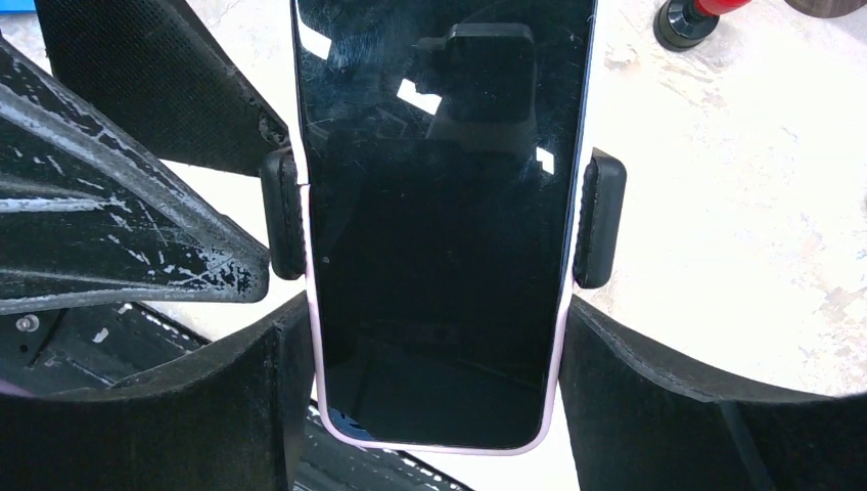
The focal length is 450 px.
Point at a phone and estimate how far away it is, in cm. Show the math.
Pixel: (441, 150)
Endpoints: (302, 220), (575, 228)
Apparent size = sqrt((575 - 302)^2 + (228 - 220)^2) = 273 px
Actual size ≈ 7.2 cm
Depth = focal length * actual size / apparent size = 450 * 7.2 / 273 = 11.9 cm
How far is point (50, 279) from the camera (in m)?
0.091
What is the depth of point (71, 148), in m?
0.078
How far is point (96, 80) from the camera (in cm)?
13.2
